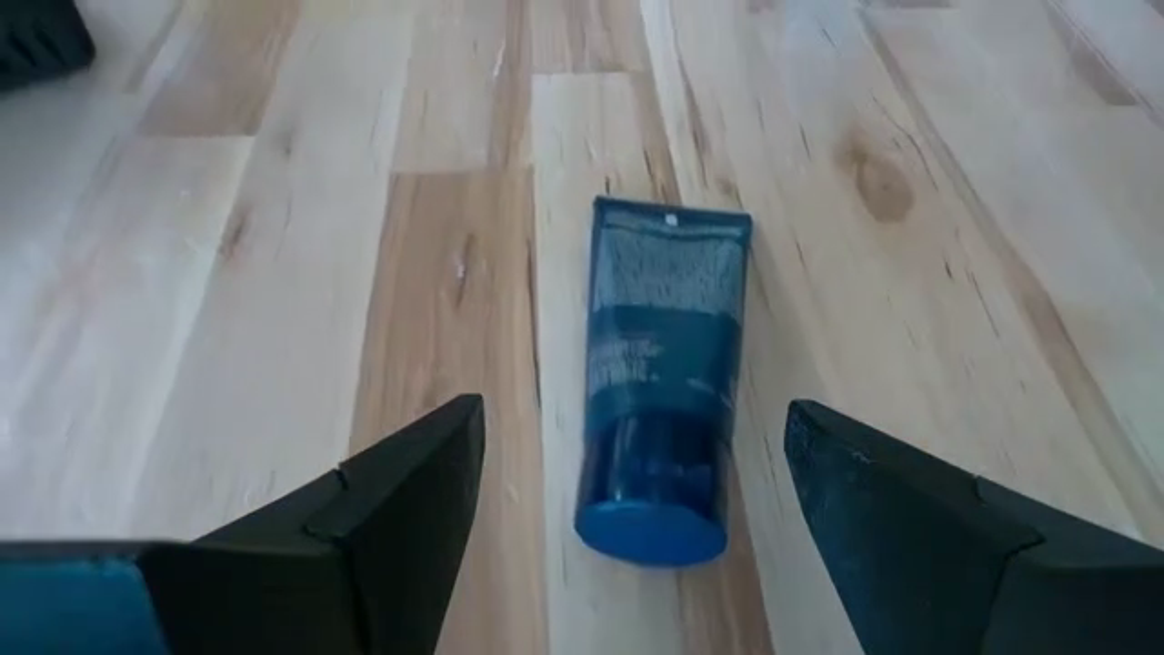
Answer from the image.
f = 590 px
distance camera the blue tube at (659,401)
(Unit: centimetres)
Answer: 11.4
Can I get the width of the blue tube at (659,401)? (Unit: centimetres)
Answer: 3.1
